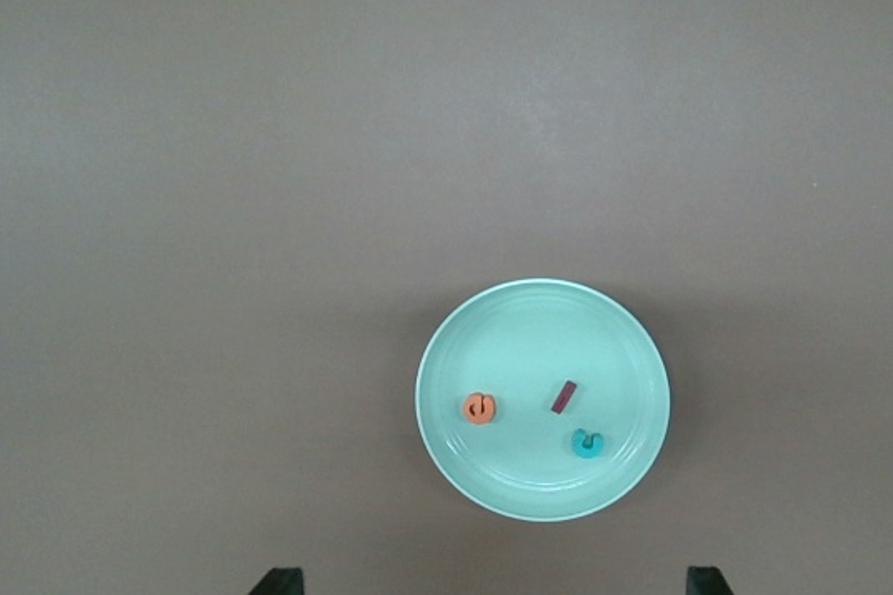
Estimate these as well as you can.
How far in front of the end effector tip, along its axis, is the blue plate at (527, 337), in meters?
I'd say 0.352 meters.
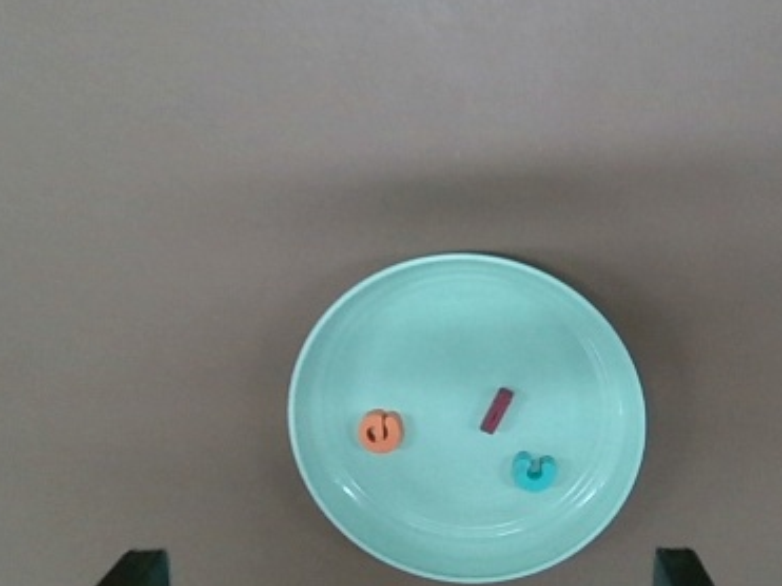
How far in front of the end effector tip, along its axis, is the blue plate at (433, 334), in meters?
I'd say 0.297 meters.
